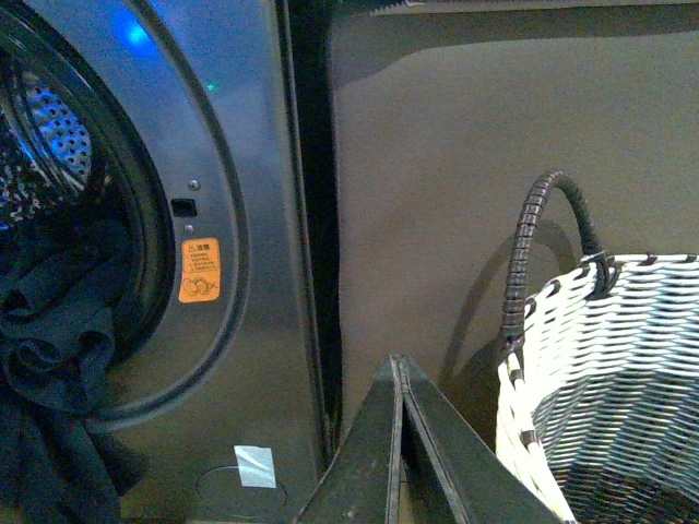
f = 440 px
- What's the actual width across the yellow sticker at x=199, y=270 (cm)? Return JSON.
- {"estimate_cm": 3.4}
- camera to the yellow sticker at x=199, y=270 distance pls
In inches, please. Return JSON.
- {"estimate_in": 14.5}
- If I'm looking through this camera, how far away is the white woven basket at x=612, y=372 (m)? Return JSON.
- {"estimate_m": 0.399}
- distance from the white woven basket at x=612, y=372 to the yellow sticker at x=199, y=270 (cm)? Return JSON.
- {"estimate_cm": 38.4}
